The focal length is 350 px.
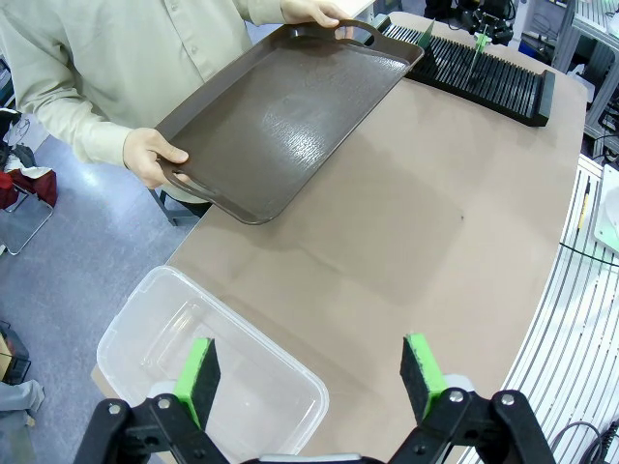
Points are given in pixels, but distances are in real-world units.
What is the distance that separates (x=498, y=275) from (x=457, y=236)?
0.10m

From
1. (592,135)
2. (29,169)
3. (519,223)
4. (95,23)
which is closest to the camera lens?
(95,23)

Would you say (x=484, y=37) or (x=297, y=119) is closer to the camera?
(x=297, y=119)

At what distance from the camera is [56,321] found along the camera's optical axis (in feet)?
5.04

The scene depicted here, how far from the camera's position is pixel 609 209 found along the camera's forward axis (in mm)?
619

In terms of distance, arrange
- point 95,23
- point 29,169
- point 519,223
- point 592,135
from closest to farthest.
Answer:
1. point 95,23
2. point 519,223
3. point 592,135
4. point 29,169

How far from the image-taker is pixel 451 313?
499mm

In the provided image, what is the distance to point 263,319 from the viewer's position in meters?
0.54

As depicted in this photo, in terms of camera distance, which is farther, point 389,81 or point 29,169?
point 29,169

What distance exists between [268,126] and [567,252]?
2.185ft

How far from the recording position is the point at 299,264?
1.878 feet

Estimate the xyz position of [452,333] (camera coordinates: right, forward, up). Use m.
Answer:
(0.216, 0.486, -0.145)

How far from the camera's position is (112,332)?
0.46 metres

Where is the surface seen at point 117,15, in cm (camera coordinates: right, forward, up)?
(-30.8, 41.9, 35.6)

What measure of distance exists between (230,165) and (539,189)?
550mm

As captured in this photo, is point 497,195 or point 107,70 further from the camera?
point 497,195

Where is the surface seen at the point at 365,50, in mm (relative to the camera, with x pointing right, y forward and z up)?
(96, 539, 322)

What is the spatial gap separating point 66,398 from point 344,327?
5.499 feet

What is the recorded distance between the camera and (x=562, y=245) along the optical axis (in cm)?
62.4

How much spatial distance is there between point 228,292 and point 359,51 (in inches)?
18.47

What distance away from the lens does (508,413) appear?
0.265 feet

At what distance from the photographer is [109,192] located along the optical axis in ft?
6.07

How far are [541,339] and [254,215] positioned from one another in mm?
593
